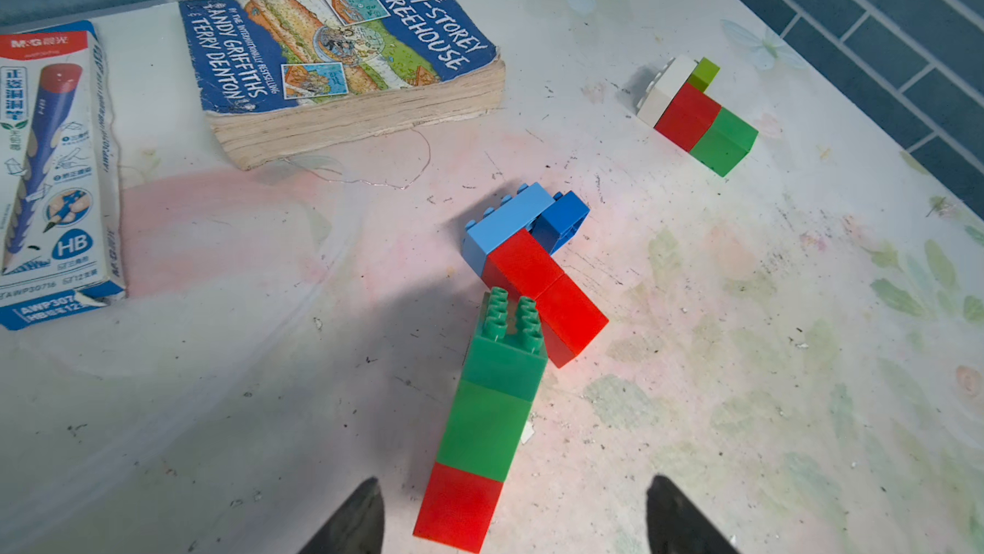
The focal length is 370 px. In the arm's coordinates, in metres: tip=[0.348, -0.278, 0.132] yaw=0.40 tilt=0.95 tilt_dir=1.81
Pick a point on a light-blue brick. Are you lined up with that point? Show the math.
Light-blue brick: pixel (502, 221)
Where the gripper would land, going straight down: (481, 478)
Gap right in the picture: about 0.012 m
Gap up in the picture: about 0.134 m
Picture right, in the arm's axes = (cos(yaw), sin(yaw)) = (cos(0.40), sin(0.40)) = (0.921, 0.389)
Picture up, in the arm's axes = (-sin(yaw), cos(yaw)) = (-0.389, 0.921)
Move = gap right * picture right + gap up * picture up = 0.012 * (0.921, 0.389) + 0.134 * (-0.389, 0.921) = (-0.041, 0.128) m
New position = tip + move = (0.348, -0.278) + (-0.041, 0.128) = (0.307, -0.150) m
Distance to move = sqrt((-0.041)^2 + 0.128^2) = 0.134 m
Lined up (within 0.02 m)? 0.134 >= 0.02, so no
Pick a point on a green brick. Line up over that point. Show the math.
Green brick: pixel (487, 418)
Where the gripper would land, going straight down: (481, 478)
Gap right in the picture: about 0.000 m
Gap up in the picture: about 0.020 m
Picture right, in the arm's axes = (cos(yaw), sin(yaw)) = (cos(0.40), sin(0.40)) = (0.921, 0.389)
Picture up, in the arm's axes = (-sin(yaw), cos(yaw)) = (-0.389, 0.921)
Move = gap right * picture right + gap up * picture up = 0.000 * (0.921, 0.389) + 0.020 * (-0.389, 0.921) = (-0.008, 0.018) m
New position = tip + move = (0.348, -0.278) + (-0.008, 0.018) = (0.340, -0.260) m
Distance to move = sqrt((-0.008)^2 + 0.018^2) = 0.01970 m
Lined up to begin with (within 0.02 m)? 0.01970 < 0.02, so yes
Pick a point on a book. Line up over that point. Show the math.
Book: pixel (319, 68)
Where the gripper would land, going straight down: (481, 478)
Gap right in the picture: about -0.115 m
Gap up in the picture: about 0.231 m
Picture right, in the arm's axes = (cos(yaw), sin(yaw)) = (cos(0.40), sin(0.40)) = (0.921, 0.389)
Picture up, in the arm's axes = (-sin(yaw), cos(yaw)) = (-0.389, 0.921)
Move = gap right * picture right + gap up * picture up = -0.115 * (0.921, 0.389) + 0.231 * (-0.389, 0.921) = (-0.196, 0.168) m
New position = tip + move = (0.348, -0.278) + (-0.196, 0.168) = (0.152, -0.110) m
Distance to move = sqrt((-0.196)^2 + 0.168^2) = 0.258 m
Lined up to begin with (within 0.02 m)? 0.258 >= 0.02, so no
